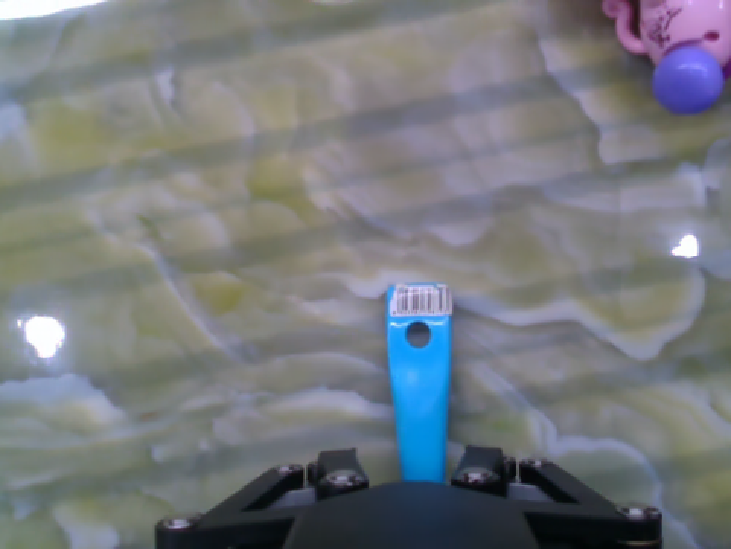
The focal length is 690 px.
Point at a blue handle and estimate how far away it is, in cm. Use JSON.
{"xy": [416, 363], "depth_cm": 26.1}
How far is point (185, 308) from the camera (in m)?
0.274
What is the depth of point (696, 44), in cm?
22.6
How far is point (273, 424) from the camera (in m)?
0.278
